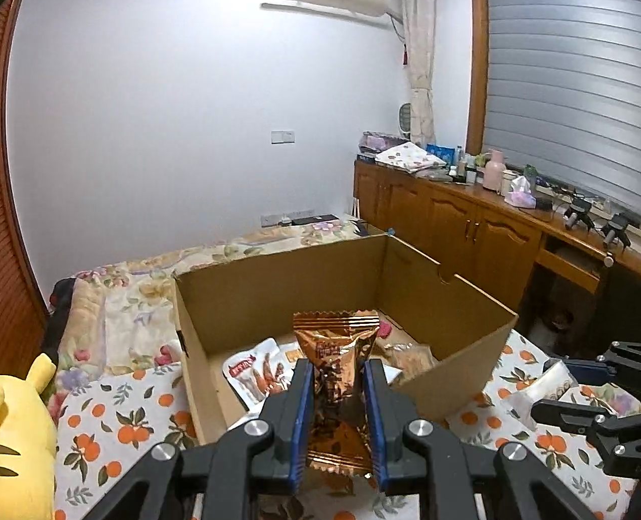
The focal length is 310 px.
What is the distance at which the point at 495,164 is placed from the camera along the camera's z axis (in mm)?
1523

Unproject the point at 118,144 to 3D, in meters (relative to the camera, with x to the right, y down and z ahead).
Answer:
(-1.254, -0.740, 1.519)

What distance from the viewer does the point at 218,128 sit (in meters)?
1.81

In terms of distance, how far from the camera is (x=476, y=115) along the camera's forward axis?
170.1 cm

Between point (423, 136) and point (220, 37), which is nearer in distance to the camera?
point (220, 37)

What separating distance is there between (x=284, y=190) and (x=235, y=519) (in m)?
2.25

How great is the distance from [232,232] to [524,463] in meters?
2.23

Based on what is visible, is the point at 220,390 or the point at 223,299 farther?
the point at 223,299

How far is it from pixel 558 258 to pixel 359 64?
1916 mm

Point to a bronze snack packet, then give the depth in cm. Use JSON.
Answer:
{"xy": [337, 372], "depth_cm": 11.7}

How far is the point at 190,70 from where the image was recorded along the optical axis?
5.057 ft

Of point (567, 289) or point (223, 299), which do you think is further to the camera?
point (567, 289)

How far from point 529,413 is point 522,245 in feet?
4.41

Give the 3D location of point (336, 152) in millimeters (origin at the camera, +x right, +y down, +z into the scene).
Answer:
(114, -829, 2269)

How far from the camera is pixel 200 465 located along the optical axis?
6.6cm

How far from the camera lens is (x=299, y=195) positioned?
7.521 feet

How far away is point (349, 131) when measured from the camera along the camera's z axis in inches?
87.91

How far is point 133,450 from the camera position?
238 mm
